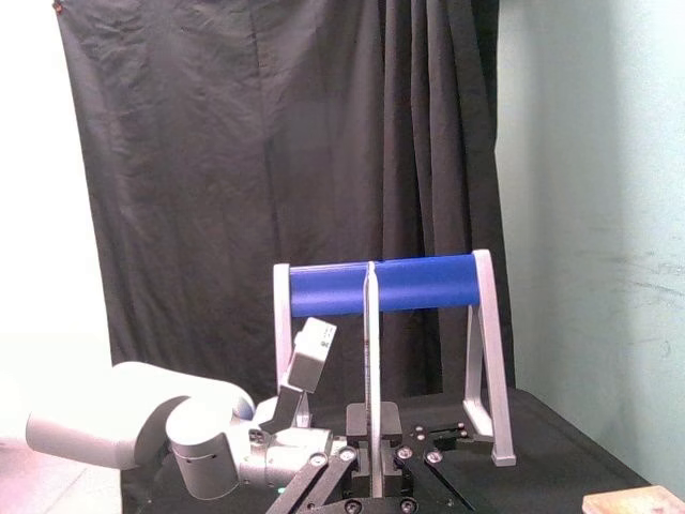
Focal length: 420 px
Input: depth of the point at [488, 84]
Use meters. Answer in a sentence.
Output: The distance between the lens and the point at [488, 84] is 1.036m.
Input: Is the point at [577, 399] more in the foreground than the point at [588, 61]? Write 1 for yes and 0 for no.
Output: 0
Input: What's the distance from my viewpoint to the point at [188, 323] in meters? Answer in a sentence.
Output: The distance between the lens and the point at [188, 323] is 1.409m.
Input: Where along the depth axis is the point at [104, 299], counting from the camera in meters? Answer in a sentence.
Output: The point at [104, 299] sits 1.469m from the camera.
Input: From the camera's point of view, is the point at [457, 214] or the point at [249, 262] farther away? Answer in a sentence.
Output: Comparing the point at [457, 214] and the point at [249, 262], the more distant object is the point at [249, 262].
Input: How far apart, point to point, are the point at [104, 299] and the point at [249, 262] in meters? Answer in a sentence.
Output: The real-world distance between the point at [104, 299] and the point at [249, 262] is approximately 0.576m.
